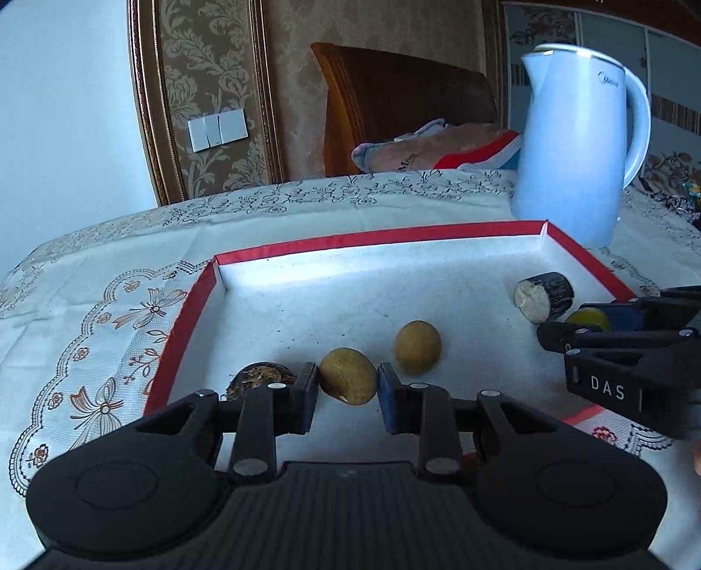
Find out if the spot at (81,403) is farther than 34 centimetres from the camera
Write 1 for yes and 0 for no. 0
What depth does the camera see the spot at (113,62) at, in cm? 48.8 centimetres
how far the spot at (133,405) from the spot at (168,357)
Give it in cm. 5.0 centimetres
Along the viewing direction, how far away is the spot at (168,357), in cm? 17.0 centimetres
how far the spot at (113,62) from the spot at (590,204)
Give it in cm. 97.5 centimetres
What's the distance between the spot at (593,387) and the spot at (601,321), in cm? 6.8 centimetres
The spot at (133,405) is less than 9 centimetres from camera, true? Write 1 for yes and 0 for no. 0
